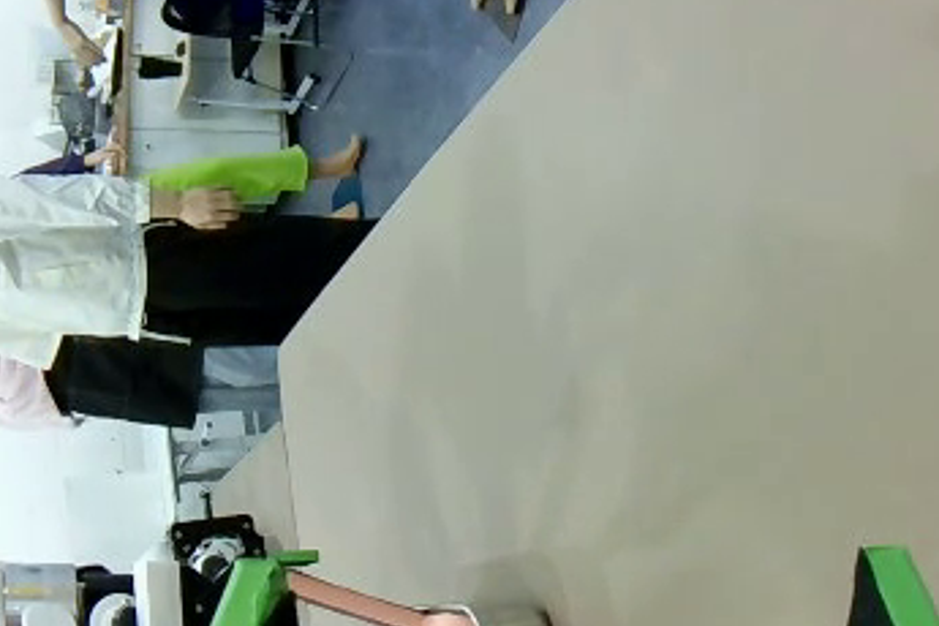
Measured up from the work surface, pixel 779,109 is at 0.000 metres.
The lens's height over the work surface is 0.309 metres.
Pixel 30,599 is 0.328 metres above the work surface.
